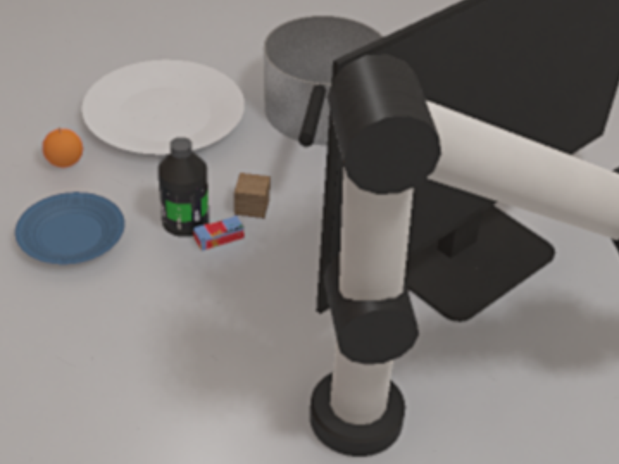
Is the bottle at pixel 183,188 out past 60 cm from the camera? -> yes
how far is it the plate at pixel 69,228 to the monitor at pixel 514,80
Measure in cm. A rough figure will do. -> about 64 cm
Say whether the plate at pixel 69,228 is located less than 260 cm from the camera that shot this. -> yes
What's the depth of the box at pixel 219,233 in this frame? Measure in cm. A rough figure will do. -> about 138 cm
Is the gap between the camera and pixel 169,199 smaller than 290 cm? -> yes
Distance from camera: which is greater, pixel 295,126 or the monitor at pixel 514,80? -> pixel 295,126
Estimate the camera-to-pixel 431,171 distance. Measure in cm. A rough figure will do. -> about 87 cm
